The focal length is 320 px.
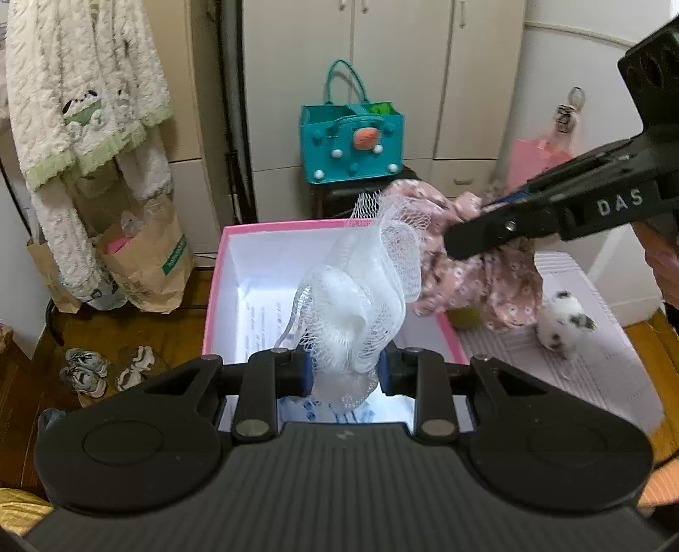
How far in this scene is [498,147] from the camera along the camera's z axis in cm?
119.7

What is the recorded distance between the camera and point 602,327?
38.6 cm

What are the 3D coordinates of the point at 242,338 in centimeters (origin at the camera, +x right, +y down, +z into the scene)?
(-11.8, 9.0, 35.3)

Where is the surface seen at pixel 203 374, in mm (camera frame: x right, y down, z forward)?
(-42, 34, 84)

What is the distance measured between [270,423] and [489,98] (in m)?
1.321

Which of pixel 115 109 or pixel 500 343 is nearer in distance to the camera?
pixel 500 343

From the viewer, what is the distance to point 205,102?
952 millimetres

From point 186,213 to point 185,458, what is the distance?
129.5 cm

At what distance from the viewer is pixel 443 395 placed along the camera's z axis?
7.5 cm

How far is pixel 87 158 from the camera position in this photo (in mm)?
529

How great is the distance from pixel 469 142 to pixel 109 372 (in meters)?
1.669

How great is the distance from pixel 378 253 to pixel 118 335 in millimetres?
1340

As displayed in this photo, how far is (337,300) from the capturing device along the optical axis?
12.7 cm

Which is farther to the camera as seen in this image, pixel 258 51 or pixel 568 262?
pixel 258 51

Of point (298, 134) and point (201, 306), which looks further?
point (201, 306)

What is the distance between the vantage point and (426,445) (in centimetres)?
5.5

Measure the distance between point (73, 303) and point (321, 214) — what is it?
105.0 cm

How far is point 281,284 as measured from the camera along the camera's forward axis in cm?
41.0

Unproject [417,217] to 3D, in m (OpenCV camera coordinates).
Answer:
(0.036, -0.022, 0.152)

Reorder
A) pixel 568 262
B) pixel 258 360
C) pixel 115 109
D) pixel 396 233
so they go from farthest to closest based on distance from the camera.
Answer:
pixel 115 109, pixel 568 262, pixel 396 233, pixel 258 360

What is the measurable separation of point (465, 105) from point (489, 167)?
337mm

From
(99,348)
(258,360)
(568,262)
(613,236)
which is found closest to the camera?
(258,360)

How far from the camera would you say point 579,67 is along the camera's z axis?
0.681 m
